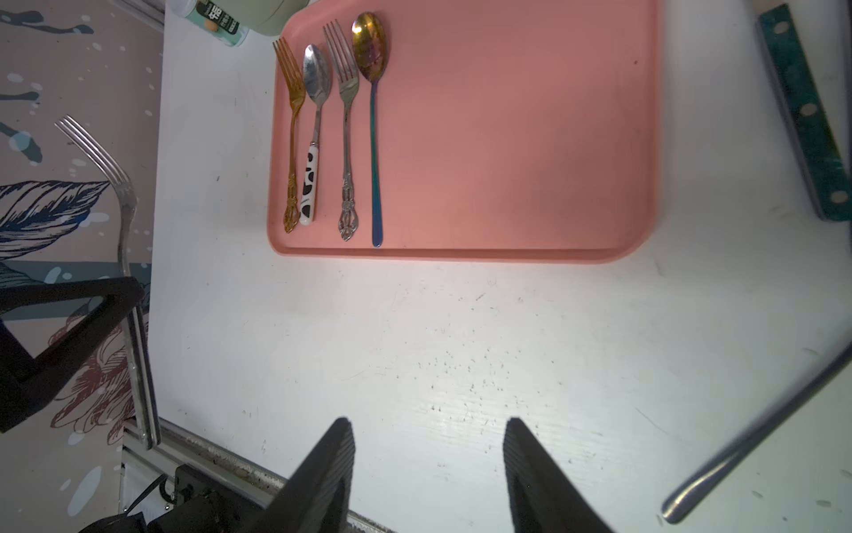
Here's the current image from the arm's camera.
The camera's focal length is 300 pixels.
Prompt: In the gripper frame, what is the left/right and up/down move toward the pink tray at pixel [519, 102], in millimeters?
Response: 72 mm to the right; 88 mm up.

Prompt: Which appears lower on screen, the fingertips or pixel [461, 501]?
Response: Pixel [461, 501].

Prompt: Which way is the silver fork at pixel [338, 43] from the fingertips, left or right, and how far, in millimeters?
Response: 97 mm to the left.

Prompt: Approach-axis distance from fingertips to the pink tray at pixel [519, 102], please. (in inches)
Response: 8.1 in.

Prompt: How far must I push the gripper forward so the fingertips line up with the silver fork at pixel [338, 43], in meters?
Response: 0.320 m.

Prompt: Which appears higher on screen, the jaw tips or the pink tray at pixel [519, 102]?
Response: The pink tray at pixel [519, 102].

